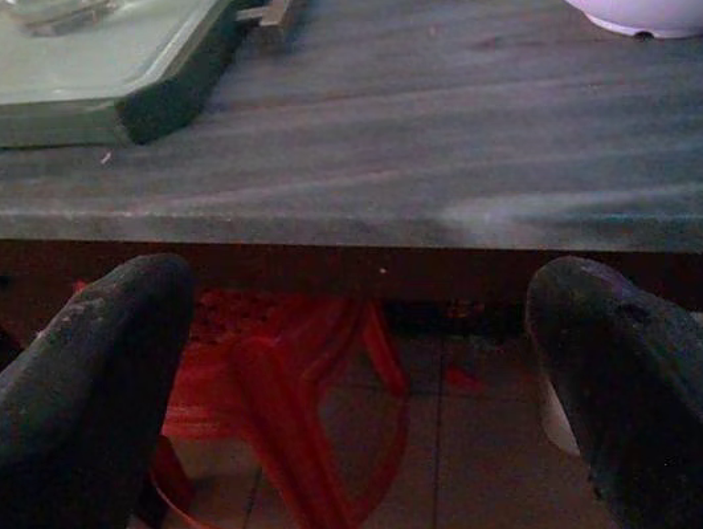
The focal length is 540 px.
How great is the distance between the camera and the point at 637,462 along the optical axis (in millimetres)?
73

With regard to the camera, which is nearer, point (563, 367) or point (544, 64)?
point (563, 367)

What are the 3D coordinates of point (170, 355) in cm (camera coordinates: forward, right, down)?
(8.7, -2.9, 1.5)

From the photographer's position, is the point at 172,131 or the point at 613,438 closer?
the point at 613,438

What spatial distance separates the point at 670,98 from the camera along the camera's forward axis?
0.658 feet

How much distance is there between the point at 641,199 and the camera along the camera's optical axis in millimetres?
170

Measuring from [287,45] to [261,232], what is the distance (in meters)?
0.120

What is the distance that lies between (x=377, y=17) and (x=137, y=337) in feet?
0.813

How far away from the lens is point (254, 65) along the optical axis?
0.258 metres

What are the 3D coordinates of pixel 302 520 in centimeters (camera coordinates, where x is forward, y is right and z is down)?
(66.6, -6.0, 31.5)

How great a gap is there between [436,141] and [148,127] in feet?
0.393

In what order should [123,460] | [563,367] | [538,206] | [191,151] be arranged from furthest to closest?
[191,151] → [538,206] → [563,367] → [123,460]

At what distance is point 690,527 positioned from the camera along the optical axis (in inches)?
2.52

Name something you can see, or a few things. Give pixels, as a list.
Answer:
- tray [99, 84]

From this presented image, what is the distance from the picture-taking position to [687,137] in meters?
0.186

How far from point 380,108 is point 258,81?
0.064 m

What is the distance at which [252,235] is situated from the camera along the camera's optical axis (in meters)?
0.198

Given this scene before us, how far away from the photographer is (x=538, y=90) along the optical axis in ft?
0.701
